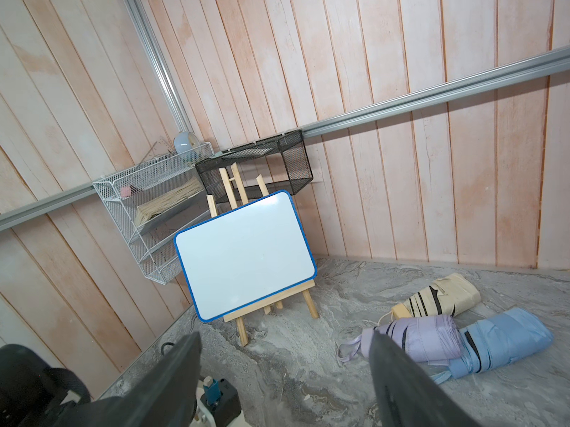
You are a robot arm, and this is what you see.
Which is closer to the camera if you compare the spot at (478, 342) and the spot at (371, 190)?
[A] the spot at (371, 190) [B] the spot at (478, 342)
B
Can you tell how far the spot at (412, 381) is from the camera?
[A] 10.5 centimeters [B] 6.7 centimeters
B
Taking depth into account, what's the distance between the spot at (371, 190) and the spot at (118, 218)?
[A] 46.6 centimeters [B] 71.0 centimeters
B
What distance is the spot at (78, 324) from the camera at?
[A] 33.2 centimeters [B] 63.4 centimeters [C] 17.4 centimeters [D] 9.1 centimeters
B
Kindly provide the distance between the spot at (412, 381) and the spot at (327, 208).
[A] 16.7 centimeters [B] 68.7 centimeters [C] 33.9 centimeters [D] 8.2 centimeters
B
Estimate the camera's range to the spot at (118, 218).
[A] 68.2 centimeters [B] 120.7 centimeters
A
